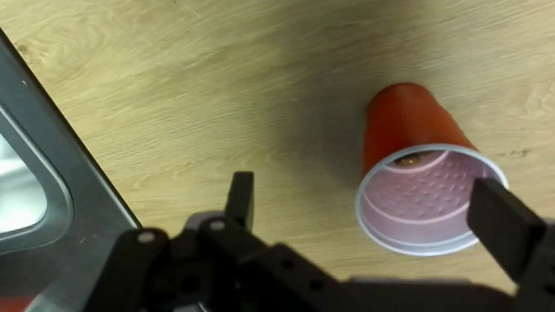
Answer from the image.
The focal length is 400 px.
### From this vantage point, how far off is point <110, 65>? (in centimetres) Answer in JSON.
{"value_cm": 37.0}

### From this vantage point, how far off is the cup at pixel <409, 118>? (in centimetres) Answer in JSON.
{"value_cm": 27.7}

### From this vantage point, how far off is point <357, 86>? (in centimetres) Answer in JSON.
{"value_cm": 35.6}

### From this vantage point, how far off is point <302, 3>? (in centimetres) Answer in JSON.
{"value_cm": 32.0}

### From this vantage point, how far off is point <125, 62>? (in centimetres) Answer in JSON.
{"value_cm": 36.6}

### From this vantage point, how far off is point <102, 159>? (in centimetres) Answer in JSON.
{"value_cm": 43.7}

